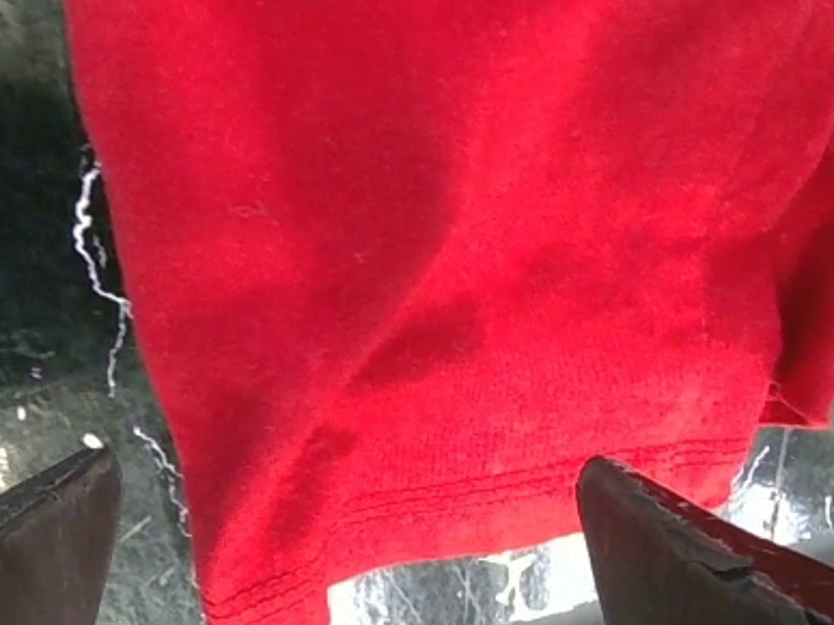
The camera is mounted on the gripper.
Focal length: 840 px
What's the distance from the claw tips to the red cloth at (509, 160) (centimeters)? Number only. 6.6
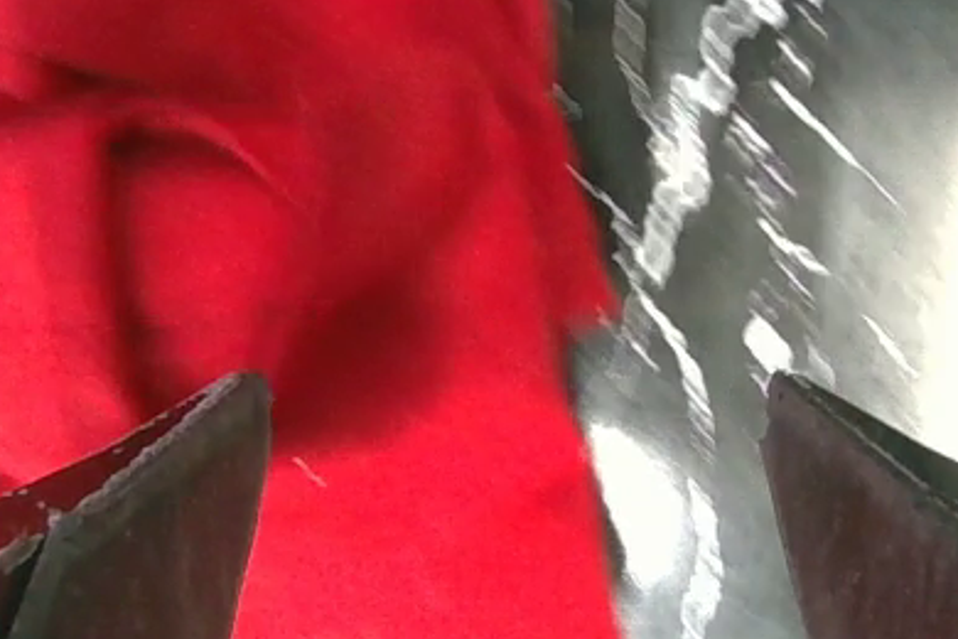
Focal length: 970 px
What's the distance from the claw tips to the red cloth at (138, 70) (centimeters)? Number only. 9.2
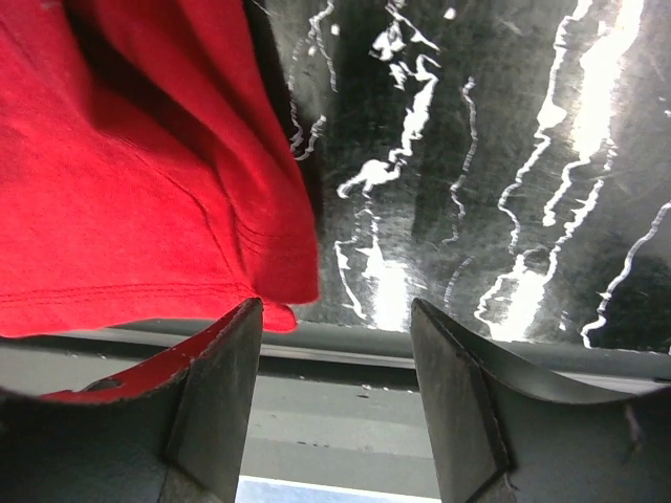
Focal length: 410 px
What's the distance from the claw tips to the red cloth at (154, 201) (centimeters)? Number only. 7.8
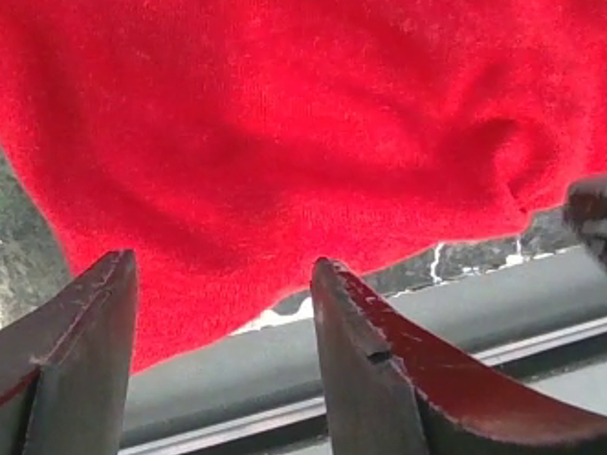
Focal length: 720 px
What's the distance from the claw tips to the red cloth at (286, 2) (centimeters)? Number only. 6.2
